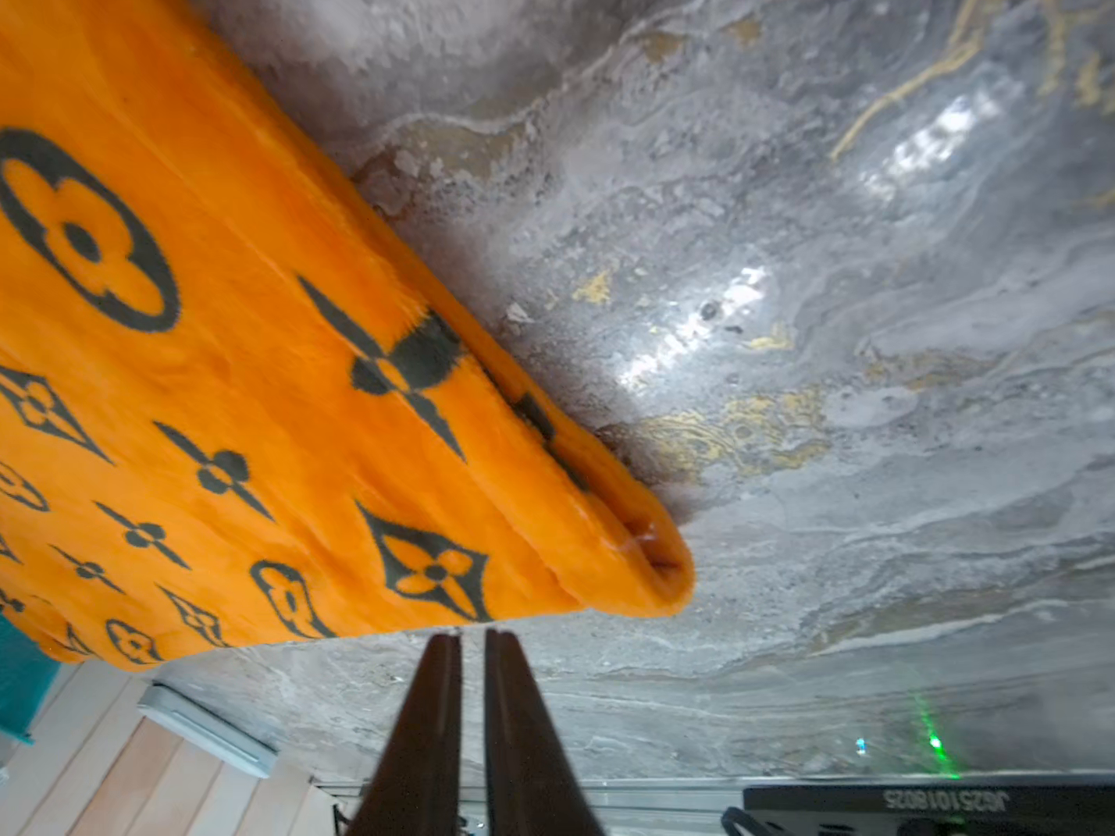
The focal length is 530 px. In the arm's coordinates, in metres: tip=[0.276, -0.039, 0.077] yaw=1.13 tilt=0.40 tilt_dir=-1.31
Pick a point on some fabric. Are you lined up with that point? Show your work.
Fabric: at (213, 437)
Where the gripper would land: (550, 449)
Error right in the image ≈ -0.125 m
Error up in the image ≈ -0.048 m (measured parallel to the ground, though from here the point appears above the landing spot)
Image right, in the arm's axes = (cos(yaw), sin(yaw)) = (cos(1.13), sin(1.13)) = (0.427, 0.904)
Image up, in the arm's axes = (-sin(yaw), cos(yaw)) = (-0.904, 0.427)
Move = error right · image right + error up · image up = -0.125 · (0.427, 0.904) + (-0.048) · (-0.904, 0.427) = (-0.010, -0.133) m
New position = tip + move = (0.276, -0.039) + (-0.010, -0.133) = (0.266, -0.172) m
Length of the move = √((-0.010)² + (-0.133)²) = 0.133 m
Lined up (within 0.02 m)? 0.133 ≥ 0.02, so no
